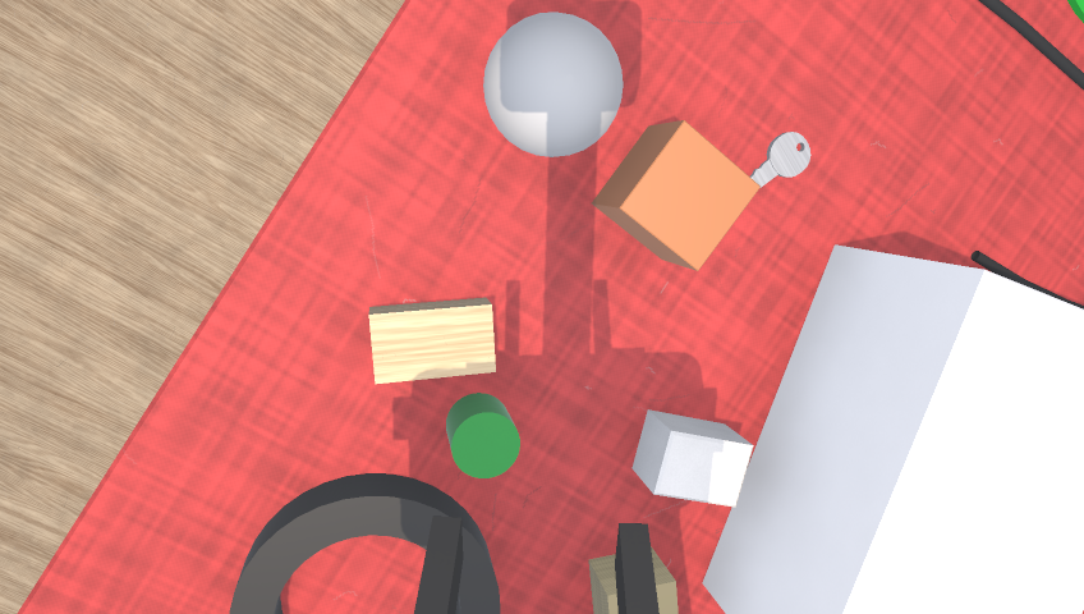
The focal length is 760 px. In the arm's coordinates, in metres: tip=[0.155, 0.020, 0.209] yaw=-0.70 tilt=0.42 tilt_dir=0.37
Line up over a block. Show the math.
Block: at (432, 339)
Spot straight below the gripper: (448, 322)
Error right in the picture ≈ -0.007 m
Error up in the picture ≈ -0.007 m
Picture right, in the arm's axes = (cos(yaw), sin(yaw)) = (cos(-0.70), sin(-0.70)) = (0.765, -0.644)
Picture up, in the arm's axes = (-sin(yaw), cos(yaw)) = (0.644, 0.765)
Move = error right × picture right + error up × picture up = -0.007 × (0.765, -0.644) + (-0.007) × (0.644, 0.765) = (-0.010, -0.001) m
Target = tip + move = (0.155, 0.020) + (-0.010, -0.001) = (0.145, 0.019) m
Distance to move = √((-0.010)² + (-0.001)²) = 0.010 m
Lined up before the move (within 0.02 m)? 0.010 < 0.02, so yes
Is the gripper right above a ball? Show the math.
Ball: at (552, 85)
Spot straight below the gripper: (448, 322)
Error right in the picture ≈ 0.031 m
Error up in the picture ≈ 0.090 m
Picture right, in the arm's axes = (cos(yaw), sin(yaw)) = (cos(-0.70), sin(-0.70)) = (0.765, -0.644)
Picture up, in the arm's axes = (-sin(yaw), cos(yaw)) = (0.644, 0.765)
Move = error right × picture right + error up × picture up = 0.031 × (0.765, -0.644) + 0.090 × (0.644, 0.765) = (0.082, 0.049) m
Target = tip + move = (0.155, 0.020) + (0.082, 0.049) = (0.237, 0.069) m
Distance to move = √(0.082² + 0.049²) = 0.096 m
Lined up (within 0.02 m)? 0.096 ≥ 0.02, so no
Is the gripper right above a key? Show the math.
Key: at (782, 159)
Spot straight below the gripper: (448, 322)
Error right in the picture ≈ 0.149 m
Error up in the picture ≈ 0.070 m
Picture right, in the arm's axes = (cos(yaw), sin(yaw)) = (cos(-0.70), sin(-0.70)) = (0.765, -0.644)
Picture up, in the arm's axes = (-sin(yaw), cos(yaw)) = (0.644, 0.765)
Move = error right × picture right + error up × picture up = 0.149 × (0.765, -0.644) + 0.070 × (0.644, 0.765) = (0.159, -0.042) m
Target = tip + move = (0.155, 0.020) + (0.159, -0.042) = (0.314, -0.022) m
Distance to move = √(0.159² + (-0.042)²) = 0.164 m
Lined up (within 0.02 m)? 0.164 ≥ 0.02, so no
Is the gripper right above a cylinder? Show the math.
Cylinder: at (482, 435)
Spot straight below the gripper: (448, 322)
Error right in the picture ≈ 0.013 m
Error up in the picture ≈ -0.045 m
Picture right, in the arm's axes = (cos(yaw), sin(yaw)) = (cos(-0.70), sin(-0.70)) = (0.765, -0.644)
Picture up, in the arm's axes = (-sin(yaw), cos(yaw)) = (0.644, 0.765)
Move = error right × picture right + error up × picture up = 0.013 × (0.765, -0.644) + (-0.045) × (0.644, 0.765) = (-0.019, -0.043) m
Target = tip + move = (0.155, 0.020) + (-0.019, -0.043) = (0.136, -0.023) m
Distance to move = √((-0.019)² + (-0.043)²) = 0.047 m
Lined up (within 0.02 m)? 0.047 ≥ 0.02, so no
